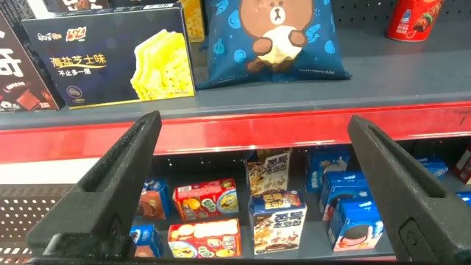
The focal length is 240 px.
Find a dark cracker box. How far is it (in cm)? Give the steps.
Location: (110, 54)
Endpoints: (44, 63), (188, 48)
Span in the image = sqrt((188 - 44)^2 + (63 - 48)^2) = 145 px
True span ≈ 15.7 cm
Depth = focal length * true span / span in the image = 240 * 15.7 / 145 = 26.0 cm
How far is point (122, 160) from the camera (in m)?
0.10
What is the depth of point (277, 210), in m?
0.47
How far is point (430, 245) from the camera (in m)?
0.07
